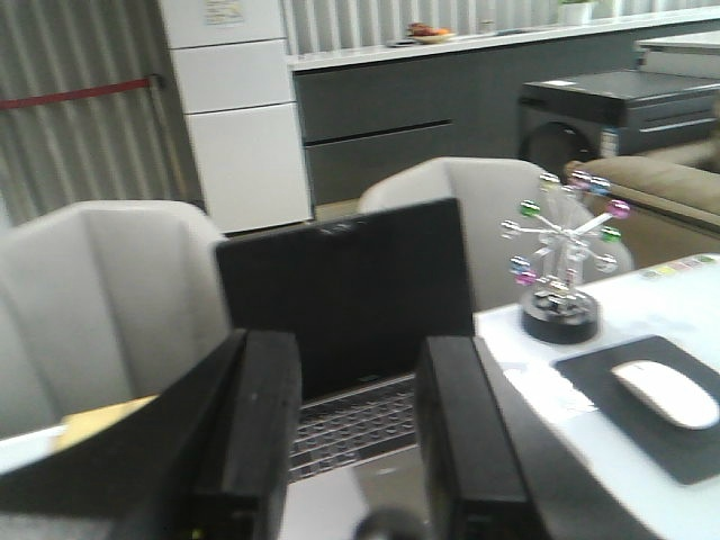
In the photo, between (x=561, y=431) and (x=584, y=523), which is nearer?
(x=584, y=523)

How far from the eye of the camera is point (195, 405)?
0.271 ft

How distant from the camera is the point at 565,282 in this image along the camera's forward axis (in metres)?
0.756

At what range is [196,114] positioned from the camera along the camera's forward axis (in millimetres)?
2977

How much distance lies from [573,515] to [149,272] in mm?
951

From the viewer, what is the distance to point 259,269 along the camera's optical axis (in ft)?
2.001

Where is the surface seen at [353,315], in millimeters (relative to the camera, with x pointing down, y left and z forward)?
(84, 9, 656)

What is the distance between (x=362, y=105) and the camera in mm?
3292

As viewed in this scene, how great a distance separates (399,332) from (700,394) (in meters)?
0.327

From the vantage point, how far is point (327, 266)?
63.3 centimetres

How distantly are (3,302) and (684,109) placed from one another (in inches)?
77.47

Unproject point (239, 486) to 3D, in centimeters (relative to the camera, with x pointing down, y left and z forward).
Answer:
(3.2, 1.6, 7.4)

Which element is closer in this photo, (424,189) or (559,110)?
(424,189)

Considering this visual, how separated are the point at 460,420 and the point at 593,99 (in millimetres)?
2051

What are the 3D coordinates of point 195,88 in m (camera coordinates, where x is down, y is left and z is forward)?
(-0.827, 0.876, 2.930)

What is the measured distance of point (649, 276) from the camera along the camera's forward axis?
87.4cm

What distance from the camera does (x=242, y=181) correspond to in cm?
317.2

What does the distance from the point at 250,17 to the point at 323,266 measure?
8.479ft

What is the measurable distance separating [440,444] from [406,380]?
1.980ft

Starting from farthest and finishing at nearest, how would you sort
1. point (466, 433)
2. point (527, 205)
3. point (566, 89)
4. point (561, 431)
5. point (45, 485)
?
point (566, 89) > point (527, 205) > point (561, 431) > point (466, 433) > point (45, 485)

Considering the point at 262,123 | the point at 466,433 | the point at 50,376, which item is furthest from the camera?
the point at 262,123

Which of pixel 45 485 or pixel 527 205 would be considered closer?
pixel 45 485

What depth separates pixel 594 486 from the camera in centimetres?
7.1
